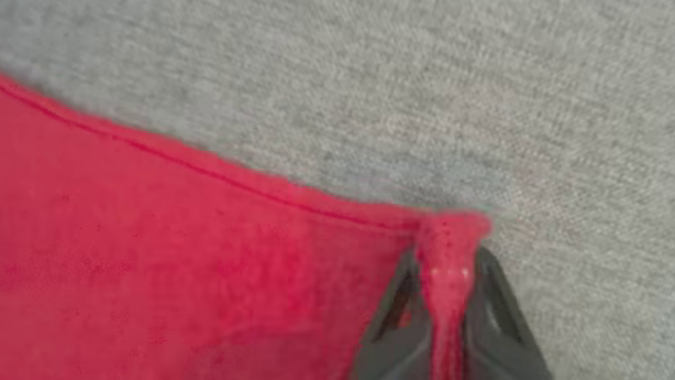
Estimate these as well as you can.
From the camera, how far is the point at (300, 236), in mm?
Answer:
99 mm
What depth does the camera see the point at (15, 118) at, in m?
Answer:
0.109 m
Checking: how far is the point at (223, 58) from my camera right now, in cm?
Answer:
10.6 cm
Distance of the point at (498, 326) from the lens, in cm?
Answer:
8.1 cm
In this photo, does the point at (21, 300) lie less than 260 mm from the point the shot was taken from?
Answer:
yes
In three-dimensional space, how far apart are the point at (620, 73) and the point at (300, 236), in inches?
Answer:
2.6 in
